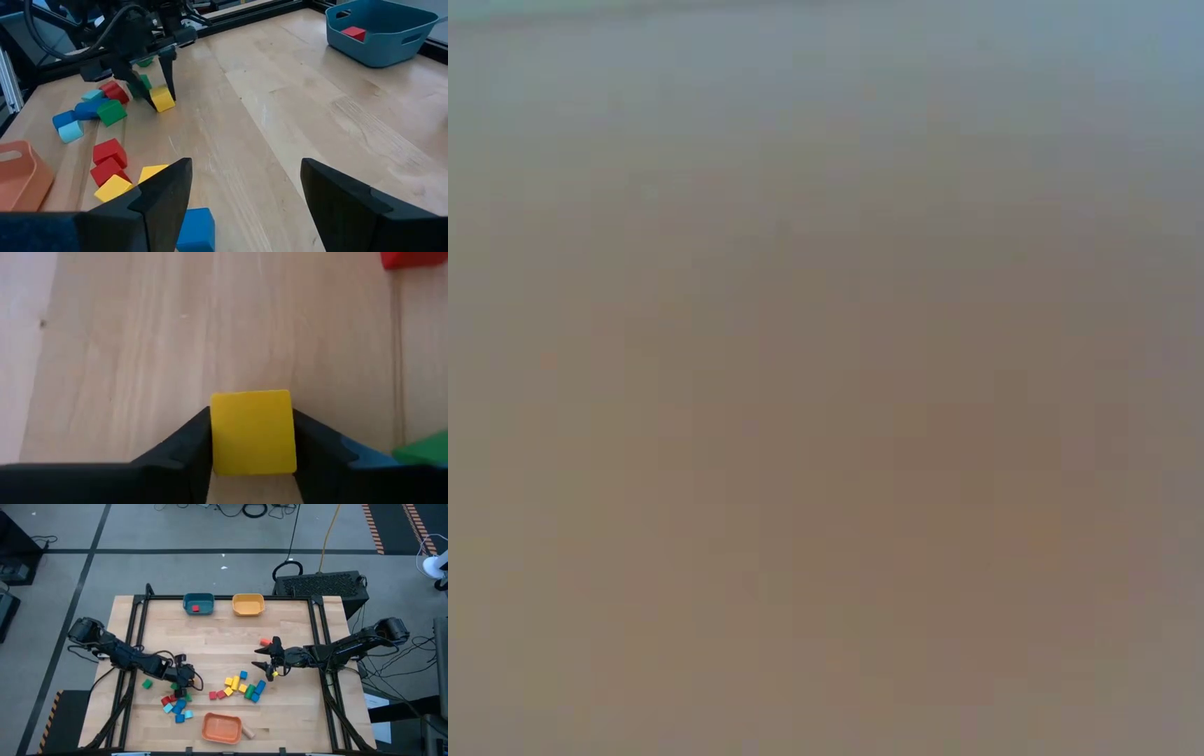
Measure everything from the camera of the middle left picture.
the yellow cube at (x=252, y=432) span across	3.0 centimeters.
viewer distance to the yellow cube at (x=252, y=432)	8.2 centimeters.
